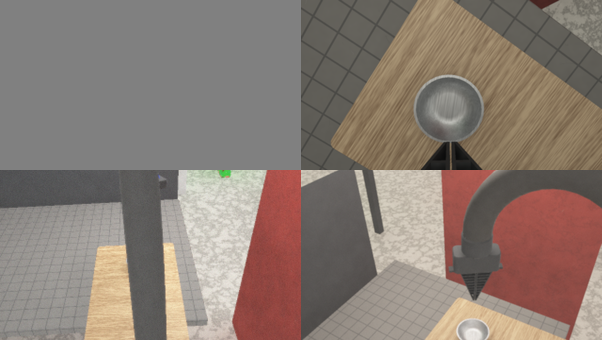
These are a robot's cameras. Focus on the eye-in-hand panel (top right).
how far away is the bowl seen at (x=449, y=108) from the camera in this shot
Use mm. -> That's 248mm.
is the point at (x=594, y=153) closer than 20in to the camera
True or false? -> True.
